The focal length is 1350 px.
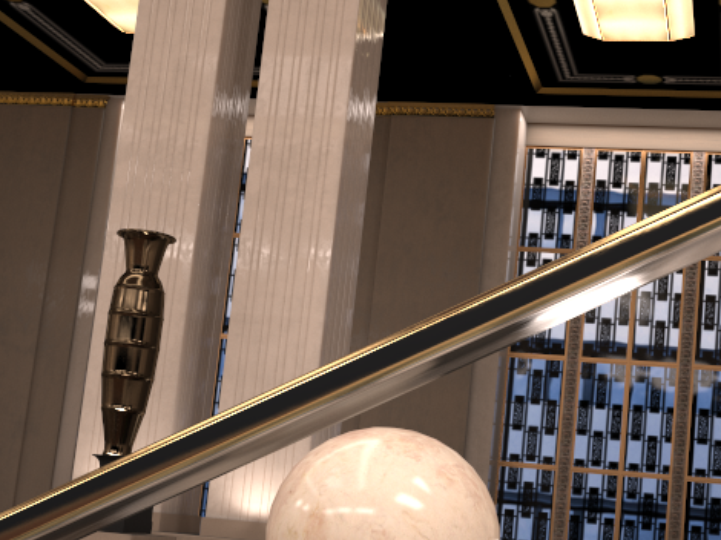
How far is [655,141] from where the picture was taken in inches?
653

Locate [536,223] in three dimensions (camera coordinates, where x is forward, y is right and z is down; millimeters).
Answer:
(16816, 2200, -584)

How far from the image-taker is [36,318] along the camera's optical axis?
57.9 feet

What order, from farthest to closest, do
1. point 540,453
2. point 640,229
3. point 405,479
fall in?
point 540,453 > point 405,479 > point 640,229

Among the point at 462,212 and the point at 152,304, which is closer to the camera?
the point at 152,304

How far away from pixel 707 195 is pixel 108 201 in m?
16.4

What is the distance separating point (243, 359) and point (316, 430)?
24.9 feet

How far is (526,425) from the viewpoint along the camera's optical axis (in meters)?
16.3

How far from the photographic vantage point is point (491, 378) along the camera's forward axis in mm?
15966

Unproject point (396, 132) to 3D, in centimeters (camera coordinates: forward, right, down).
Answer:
(1686, 46, -170)

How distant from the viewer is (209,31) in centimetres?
1020

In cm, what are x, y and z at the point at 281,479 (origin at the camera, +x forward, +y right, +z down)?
(933, -54, 144)

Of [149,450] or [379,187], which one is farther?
[379,187]

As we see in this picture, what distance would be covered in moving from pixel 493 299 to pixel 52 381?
1614 cm

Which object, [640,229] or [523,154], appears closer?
[640,229]

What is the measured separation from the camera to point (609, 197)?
1664cm

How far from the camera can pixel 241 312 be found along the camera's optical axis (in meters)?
9.66

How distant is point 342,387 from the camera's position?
191 cm

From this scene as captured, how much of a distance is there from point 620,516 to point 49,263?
7940 mm

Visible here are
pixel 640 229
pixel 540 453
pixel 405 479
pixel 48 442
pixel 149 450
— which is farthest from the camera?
pixel 48 442

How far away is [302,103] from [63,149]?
887 centimetres

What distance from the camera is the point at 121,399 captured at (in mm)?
8254

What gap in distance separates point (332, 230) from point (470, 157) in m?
7.17
